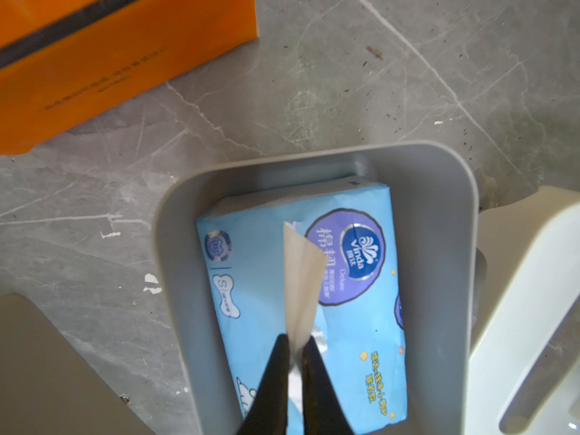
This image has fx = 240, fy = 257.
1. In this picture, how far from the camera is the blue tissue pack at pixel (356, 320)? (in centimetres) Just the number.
12.6
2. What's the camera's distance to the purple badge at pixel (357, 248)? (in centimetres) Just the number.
11.7
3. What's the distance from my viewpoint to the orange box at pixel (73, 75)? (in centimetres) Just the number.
9.6
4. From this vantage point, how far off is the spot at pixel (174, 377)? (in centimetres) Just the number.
19.9
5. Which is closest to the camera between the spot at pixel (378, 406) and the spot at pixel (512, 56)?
spot at pixel (378, 406)
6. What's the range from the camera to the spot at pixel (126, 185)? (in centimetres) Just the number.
16.2
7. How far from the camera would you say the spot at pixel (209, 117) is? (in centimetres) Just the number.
15.7
